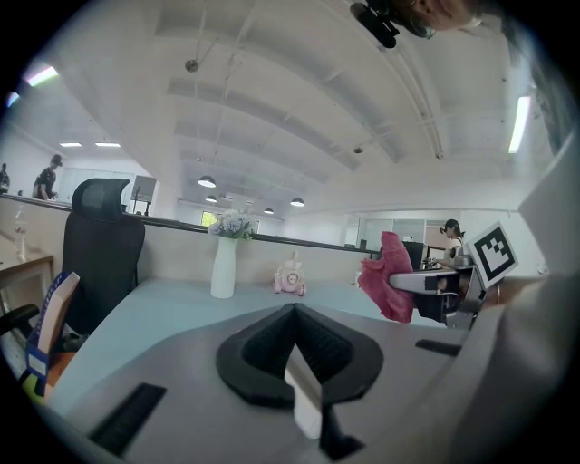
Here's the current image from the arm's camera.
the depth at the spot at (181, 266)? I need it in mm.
Maybe 503 millimetres.

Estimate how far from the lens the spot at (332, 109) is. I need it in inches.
Maybe 81.2 inches.

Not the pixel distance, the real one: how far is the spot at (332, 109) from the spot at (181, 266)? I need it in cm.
Around 328.4 centimetres.

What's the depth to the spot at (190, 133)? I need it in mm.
Looks like 2692 millimetres.

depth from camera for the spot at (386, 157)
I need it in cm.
Looks like 286.2 centimetres.

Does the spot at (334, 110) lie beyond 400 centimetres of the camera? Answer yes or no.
No

